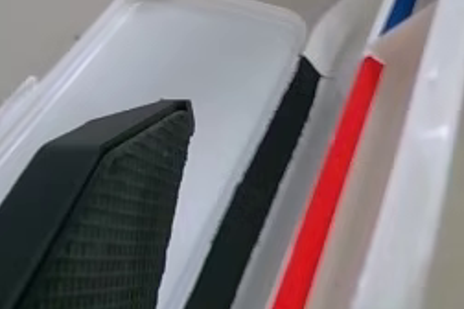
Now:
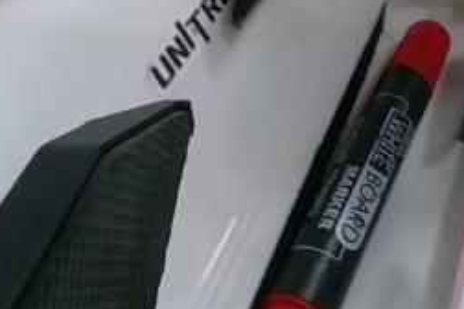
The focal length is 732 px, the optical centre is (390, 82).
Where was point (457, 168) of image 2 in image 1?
hidden
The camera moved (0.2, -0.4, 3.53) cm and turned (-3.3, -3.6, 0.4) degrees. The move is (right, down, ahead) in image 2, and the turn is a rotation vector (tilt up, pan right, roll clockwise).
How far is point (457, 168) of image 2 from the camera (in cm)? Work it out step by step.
Match in image 1: hidden, so can't triangulate
Depth ≈ 22.4 cm
